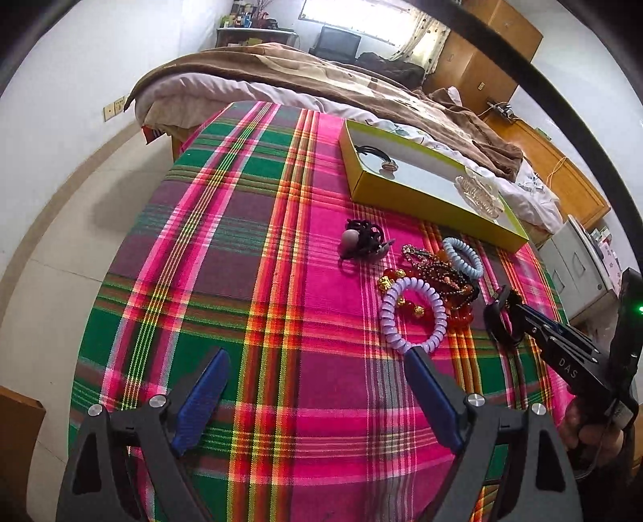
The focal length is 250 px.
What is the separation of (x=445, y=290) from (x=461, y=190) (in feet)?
0.812

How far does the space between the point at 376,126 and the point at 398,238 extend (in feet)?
1.788

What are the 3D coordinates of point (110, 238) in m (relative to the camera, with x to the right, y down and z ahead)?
(-0.749, -0.153, 0.643)

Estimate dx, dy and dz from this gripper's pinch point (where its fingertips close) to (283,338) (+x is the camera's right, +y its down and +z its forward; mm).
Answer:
(-19, -3, 2)

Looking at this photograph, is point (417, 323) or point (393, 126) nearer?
point (417, 323)

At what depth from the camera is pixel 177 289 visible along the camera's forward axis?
12.9cm

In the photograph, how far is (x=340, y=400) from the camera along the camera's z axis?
0.397ft

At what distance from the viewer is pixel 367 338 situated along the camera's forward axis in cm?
14.7

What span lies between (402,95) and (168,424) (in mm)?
1672

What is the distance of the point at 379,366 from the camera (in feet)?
0.455

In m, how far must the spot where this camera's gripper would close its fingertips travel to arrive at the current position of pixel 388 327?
0.047

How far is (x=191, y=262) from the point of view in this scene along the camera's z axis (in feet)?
0.464

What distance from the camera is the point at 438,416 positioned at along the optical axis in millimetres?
73

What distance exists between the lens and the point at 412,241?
8.41 inches

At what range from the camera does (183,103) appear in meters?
0.476

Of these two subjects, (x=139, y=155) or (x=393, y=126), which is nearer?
(x=393, y=126)

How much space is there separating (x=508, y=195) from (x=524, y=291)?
74.2 cm

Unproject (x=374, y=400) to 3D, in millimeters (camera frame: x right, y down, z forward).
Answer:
(31, 68, 125)

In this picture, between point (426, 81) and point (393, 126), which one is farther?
point (426, 81)

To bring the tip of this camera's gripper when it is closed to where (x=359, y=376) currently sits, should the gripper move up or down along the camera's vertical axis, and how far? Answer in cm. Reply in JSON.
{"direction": "down", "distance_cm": 1.9}

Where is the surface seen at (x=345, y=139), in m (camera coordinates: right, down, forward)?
(0.031, -0.165, 0.252)

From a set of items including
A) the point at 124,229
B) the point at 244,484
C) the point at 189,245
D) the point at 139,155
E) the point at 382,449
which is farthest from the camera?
the point at 139,155

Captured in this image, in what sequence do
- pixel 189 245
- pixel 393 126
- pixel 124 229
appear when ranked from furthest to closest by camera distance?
pixel 124 229, pixel 393 126, pixel 189 245

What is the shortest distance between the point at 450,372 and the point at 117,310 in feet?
0.719

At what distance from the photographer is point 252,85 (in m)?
0.499

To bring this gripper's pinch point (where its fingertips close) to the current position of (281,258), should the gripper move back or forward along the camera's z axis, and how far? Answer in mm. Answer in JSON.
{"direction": "forward", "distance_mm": 32}

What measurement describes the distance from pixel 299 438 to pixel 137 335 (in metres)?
0.102
